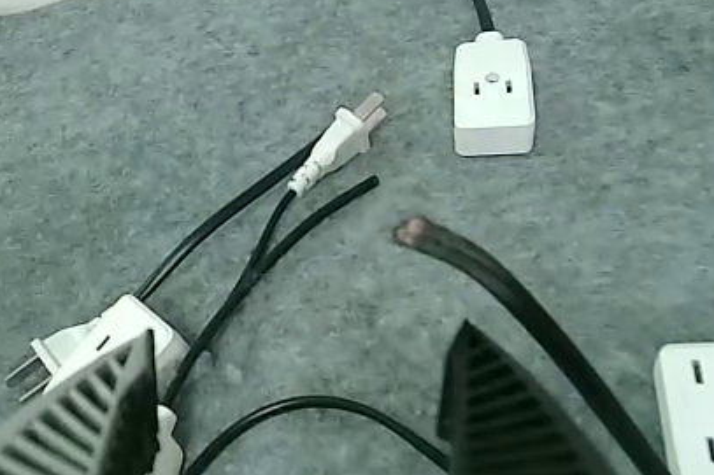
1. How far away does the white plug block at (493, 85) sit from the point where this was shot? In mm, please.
313 mm, roughly.
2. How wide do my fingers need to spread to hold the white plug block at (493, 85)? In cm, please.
I'd estimate 2.9 cm.
